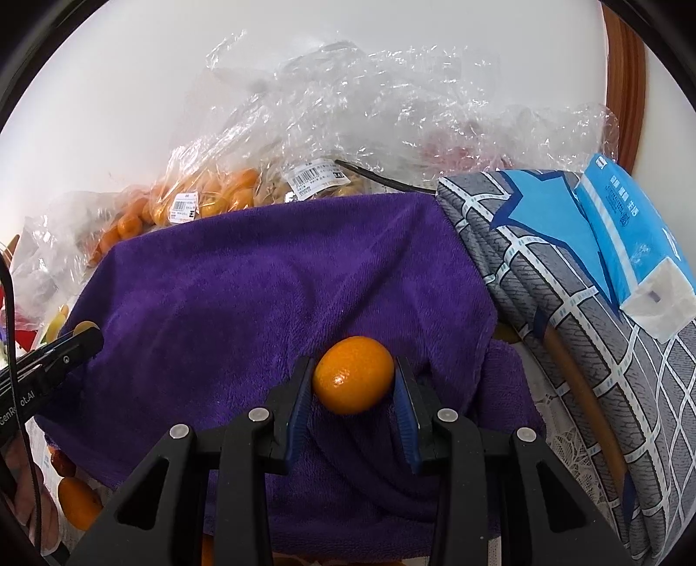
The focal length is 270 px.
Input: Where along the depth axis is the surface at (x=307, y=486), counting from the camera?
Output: The depth is 9.6 centimetres.
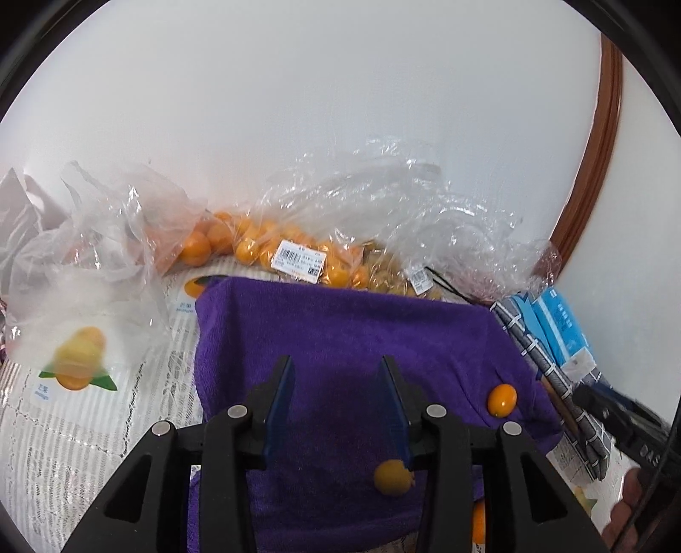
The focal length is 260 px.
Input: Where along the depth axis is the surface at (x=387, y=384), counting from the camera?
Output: The depth is 9.5 centimetres.
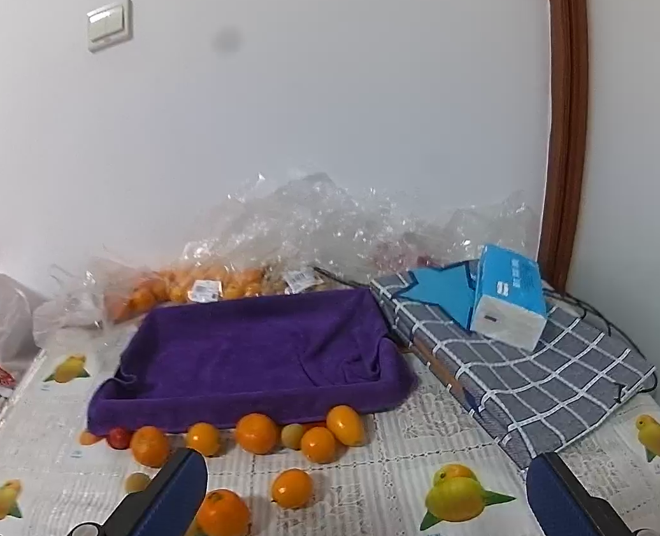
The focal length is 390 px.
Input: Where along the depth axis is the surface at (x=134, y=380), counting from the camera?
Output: The depth is 41.5 centimetres.
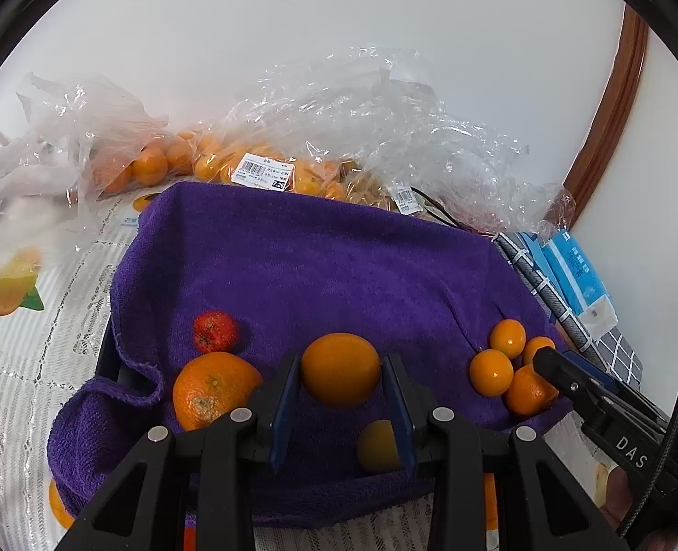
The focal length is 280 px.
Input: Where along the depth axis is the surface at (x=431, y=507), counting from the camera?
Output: The depth is 10.7 centimetres.
